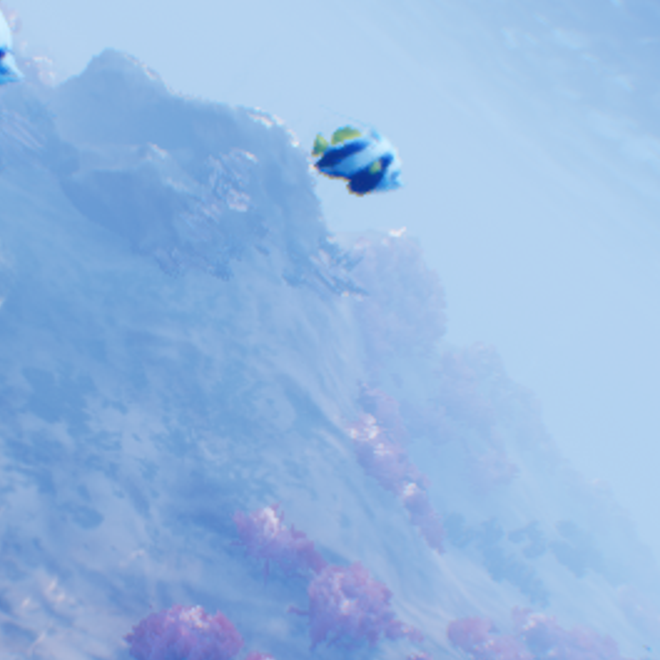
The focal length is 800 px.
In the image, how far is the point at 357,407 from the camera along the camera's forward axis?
19.5 metres

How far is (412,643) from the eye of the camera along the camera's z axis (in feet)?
42.2

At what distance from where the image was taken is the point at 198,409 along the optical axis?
14333 mm

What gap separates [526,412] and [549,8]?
15277 mm

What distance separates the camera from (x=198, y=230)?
1659 cm

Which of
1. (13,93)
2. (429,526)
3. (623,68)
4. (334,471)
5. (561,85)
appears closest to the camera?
(334,471)

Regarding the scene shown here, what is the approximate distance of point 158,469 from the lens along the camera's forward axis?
12797 mm

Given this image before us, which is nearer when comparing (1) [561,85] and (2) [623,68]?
(2) [623,68]

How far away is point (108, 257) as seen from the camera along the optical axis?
1599 cm

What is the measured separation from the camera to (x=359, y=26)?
5669cm

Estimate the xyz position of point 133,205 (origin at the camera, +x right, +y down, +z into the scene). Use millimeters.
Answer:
(-4238, -2592, 16702)

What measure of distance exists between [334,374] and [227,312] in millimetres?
3910

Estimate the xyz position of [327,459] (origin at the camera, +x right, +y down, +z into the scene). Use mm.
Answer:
(-150, 2625, 15952)

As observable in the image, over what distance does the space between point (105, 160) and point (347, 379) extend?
773 centimetres

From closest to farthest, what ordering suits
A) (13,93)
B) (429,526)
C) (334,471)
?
1. (334,471)
2. (429,526)
3. (13,93)

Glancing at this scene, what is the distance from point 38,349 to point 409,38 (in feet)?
133

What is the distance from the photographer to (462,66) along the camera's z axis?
4558 centimetres

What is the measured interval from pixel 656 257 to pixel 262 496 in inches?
1824

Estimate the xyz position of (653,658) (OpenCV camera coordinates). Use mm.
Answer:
(9128, 9716, 24751)

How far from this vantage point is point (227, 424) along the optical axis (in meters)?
14.5

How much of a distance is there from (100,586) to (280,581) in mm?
3213

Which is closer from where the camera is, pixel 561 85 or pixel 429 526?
pixel 429 526

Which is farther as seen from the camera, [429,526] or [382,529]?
[429,526]
